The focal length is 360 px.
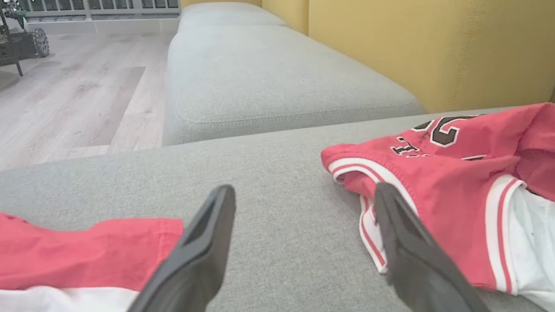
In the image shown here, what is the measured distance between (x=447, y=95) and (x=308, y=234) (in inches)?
23.99

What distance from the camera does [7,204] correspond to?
14.96 inches

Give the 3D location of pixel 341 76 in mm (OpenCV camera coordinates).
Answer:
(150, -189, 824)

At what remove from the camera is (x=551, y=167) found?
0.32 m

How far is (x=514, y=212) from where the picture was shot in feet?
0.93

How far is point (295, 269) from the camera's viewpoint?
27.7 cm

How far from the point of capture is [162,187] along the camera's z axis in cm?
38.9

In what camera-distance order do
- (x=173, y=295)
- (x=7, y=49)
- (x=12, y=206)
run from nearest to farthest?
(x=173, y=295), (x=12, y=206), (x=7, y=49)

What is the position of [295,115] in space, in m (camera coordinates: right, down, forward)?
(0.036, -0.080, 0.697)

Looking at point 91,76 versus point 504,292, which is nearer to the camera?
point 504,292

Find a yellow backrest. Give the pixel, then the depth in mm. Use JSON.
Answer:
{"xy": [446, 11], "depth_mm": 711}

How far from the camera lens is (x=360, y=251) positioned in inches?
11.40

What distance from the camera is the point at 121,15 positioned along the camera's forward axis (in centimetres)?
373.5

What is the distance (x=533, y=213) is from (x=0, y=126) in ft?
6.14

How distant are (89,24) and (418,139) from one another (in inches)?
157.74

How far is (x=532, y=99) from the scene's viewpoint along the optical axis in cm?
77.1

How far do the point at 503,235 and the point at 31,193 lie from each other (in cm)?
46.2

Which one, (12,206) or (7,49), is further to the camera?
(7,49)
